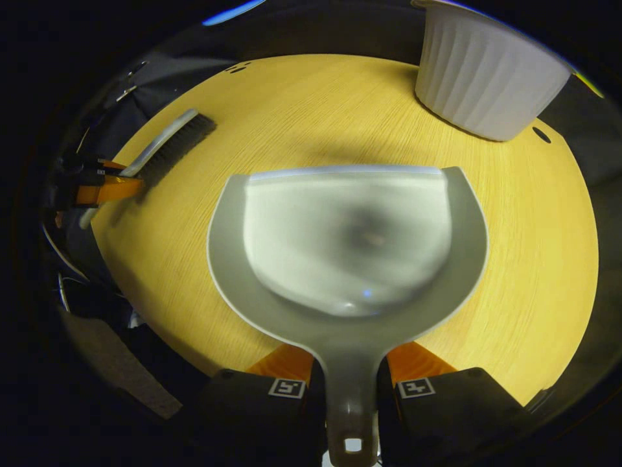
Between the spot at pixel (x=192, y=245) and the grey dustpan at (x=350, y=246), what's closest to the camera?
The grey dustpan at (x=350, y=246).
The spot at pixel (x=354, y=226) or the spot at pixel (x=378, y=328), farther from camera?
The spot at pixel (x=354, y=226).
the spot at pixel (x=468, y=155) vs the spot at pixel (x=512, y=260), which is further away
The spot at pixel (x=468, y=155).
